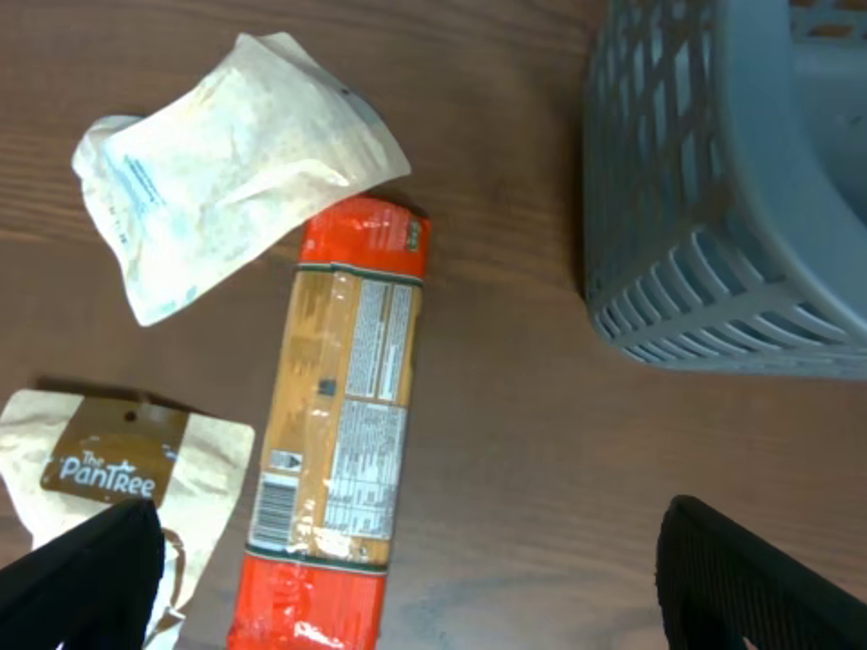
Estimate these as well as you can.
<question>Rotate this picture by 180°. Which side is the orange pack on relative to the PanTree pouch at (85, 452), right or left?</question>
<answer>left</answer>
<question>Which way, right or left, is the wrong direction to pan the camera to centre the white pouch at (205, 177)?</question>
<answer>right</answer>
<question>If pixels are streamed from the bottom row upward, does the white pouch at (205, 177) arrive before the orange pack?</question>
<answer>no</answer>
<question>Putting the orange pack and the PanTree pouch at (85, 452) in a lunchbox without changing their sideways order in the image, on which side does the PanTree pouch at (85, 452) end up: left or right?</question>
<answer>left</answer>
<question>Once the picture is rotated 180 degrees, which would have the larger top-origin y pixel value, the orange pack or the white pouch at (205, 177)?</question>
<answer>the white pouch</answer>
